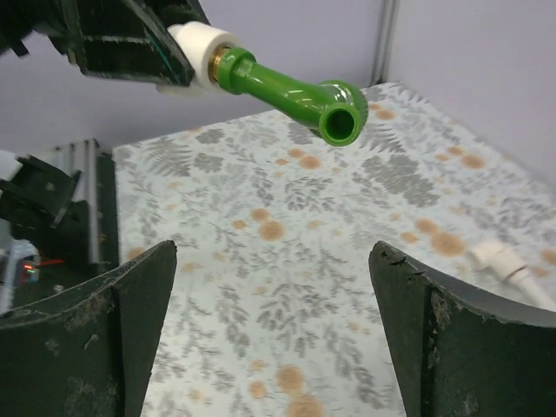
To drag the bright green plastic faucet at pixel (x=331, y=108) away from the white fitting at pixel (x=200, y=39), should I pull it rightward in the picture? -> yes
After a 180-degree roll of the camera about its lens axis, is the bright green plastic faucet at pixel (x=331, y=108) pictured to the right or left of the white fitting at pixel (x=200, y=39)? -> left
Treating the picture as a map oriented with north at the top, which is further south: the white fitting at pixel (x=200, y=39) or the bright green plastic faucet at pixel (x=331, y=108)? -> the bright green plastic faucet
